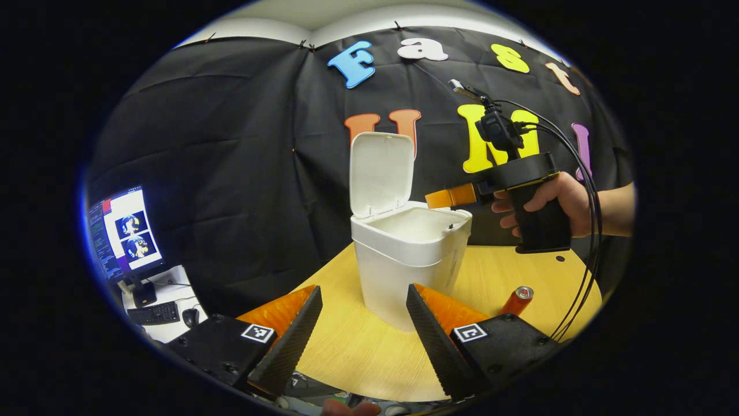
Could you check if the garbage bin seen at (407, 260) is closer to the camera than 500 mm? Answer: yes
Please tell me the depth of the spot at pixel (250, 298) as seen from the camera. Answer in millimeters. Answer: about 691 mm
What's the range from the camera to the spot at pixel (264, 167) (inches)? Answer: about 26.9 in
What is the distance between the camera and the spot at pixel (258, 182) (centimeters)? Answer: about 68.2 cm
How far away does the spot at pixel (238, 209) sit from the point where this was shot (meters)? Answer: about 0.633 m
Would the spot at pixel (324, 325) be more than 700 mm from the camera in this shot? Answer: no
